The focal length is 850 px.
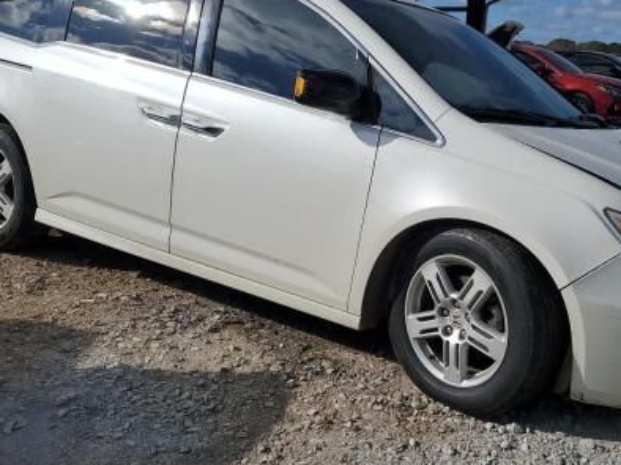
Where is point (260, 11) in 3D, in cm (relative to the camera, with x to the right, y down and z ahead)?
(-24, -106, 411)

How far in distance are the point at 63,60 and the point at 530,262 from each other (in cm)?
277

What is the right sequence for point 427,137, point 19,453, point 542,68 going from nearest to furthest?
point 19,453 → point 427,137 → point 542,68

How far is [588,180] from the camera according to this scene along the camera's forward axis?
3264 mm

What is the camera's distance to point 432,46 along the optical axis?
412 cm

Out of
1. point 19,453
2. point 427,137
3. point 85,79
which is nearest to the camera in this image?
point 19,453

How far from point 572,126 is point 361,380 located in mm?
1607

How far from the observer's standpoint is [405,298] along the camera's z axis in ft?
11.8

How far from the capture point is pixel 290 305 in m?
3.93

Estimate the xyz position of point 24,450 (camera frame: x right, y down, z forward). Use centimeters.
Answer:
(-98, 75, 303)

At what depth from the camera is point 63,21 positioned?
189 inches

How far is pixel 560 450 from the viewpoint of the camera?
3.25 metres

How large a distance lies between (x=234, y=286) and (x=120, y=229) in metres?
0.77

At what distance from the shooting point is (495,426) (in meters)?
3.39

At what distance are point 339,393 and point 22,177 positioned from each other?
93.3 inches

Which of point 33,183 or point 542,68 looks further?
point 542,68

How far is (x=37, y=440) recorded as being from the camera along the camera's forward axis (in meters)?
3.10

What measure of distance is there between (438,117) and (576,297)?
37.8 inches

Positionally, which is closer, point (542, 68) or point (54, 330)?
point (54, 330)

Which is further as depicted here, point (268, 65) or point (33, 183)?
point (33, 183)

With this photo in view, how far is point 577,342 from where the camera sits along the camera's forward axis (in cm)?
319

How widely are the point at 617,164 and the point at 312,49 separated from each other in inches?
57.6

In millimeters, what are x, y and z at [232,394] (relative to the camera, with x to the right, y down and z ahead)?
(-318, 668, 3544)
